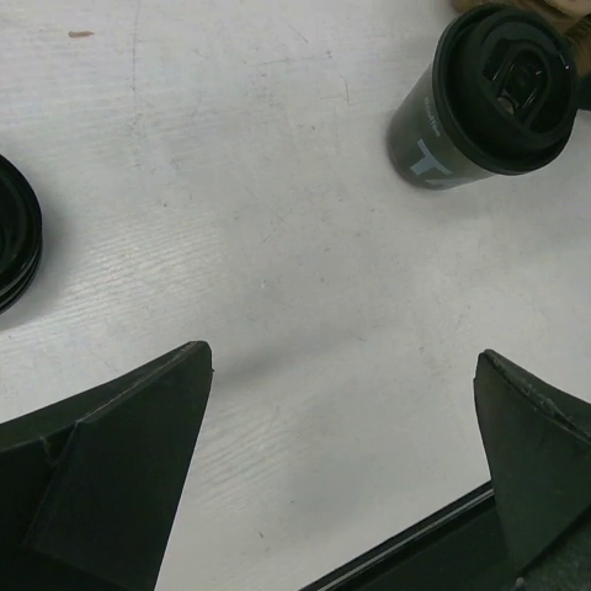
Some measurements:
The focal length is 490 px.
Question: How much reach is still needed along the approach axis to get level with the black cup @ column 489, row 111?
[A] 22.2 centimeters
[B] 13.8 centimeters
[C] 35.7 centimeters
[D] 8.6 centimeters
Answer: [B]

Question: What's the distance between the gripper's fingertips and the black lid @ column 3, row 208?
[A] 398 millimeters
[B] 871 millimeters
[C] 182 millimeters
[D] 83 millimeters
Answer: [C]

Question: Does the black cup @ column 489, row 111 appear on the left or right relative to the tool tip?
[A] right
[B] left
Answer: [A]

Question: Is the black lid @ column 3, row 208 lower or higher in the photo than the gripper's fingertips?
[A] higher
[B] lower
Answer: [A]

